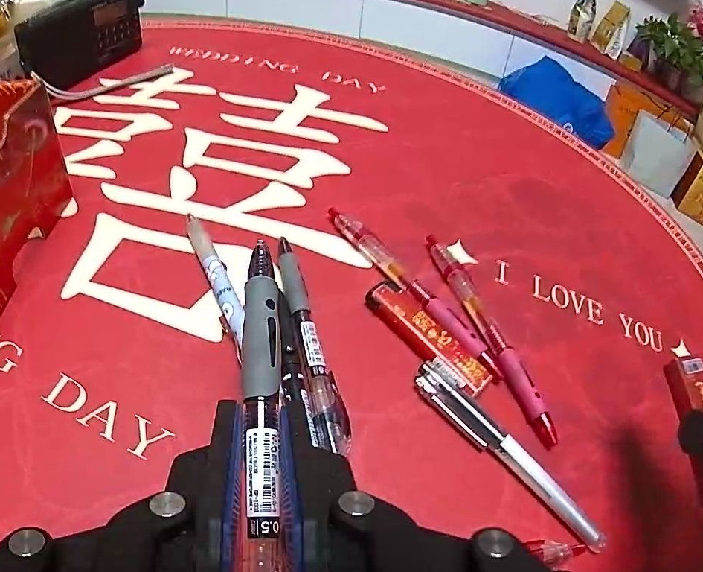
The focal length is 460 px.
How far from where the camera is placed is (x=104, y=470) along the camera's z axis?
160mm

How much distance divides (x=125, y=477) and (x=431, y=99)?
1.403 ft

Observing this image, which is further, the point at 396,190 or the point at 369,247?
the point at 396,190

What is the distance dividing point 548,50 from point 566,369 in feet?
5.07

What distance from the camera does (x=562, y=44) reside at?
133.4cm

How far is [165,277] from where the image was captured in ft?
0.77

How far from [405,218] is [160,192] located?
0.536ft

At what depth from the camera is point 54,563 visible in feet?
0.18

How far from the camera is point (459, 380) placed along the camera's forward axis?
0.21 meters

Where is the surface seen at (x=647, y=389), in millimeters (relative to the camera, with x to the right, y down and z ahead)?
(193, 62, 242)

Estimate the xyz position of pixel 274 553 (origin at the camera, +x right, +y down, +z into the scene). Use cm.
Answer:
(-1.6, 6.7, 9.9)

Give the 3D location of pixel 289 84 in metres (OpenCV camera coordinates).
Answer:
(-0.054, -0.196, 0.413)

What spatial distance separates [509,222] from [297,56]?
12.14 inches

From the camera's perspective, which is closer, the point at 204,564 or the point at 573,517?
the point at 204,564

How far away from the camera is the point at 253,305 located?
0.14 meters

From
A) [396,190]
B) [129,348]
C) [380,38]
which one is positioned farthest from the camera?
[380,38]

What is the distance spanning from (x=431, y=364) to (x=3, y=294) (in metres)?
0.23

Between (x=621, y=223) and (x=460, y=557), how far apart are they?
1.243 feet

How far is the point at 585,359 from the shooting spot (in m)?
0.25

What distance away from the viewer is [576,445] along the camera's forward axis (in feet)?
0.69

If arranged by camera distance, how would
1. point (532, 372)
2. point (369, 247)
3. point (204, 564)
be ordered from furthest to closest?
point (369, 247) → point (532, 372) → point (204, 564)

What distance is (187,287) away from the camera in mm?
232

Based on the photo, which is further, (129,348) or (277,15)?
(277,15)
